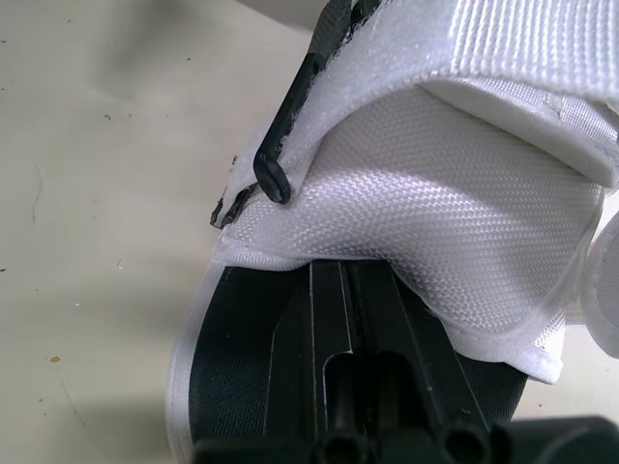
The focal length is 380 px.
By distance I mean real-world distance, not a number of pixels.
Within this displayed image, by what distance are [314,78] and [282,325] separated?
51 mm

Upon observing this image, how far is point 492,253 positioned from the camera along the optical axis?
83 mm

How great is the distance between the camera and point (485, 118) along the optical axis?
0.286 feet

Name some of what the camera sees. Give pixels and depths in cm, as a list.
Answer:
- white strap (435, 213): 7.6 cm
- sole (251, 386): 9.6 cm

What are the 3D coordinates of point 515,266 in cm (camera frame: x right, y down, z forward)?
(4.8, 0.8, 8.8)

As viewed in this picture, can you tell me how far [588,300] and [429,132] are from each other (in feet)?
0.26

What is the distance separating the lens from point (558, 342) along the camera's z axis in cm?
10.6

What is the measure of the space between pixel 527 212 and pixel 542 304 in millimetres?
26

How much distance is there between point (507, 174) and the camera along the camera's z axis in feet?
0.29

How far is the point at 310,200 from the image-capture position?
7.7cm

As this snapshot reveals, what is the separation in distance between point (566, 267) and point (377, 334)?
0.218ft

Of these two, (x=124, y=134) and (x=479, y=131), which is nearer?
(x=479, y=131)

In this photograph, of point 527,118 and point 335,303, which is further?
point 527,118

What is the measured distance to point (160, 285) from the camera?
12.1 centimetres

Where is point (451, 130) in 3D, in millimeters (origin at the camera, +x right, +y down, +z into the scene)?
(31, -23, 82)

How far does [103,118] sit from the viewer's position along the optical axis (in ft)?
0.45

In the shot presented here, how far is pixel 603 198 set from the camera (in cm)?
10.6
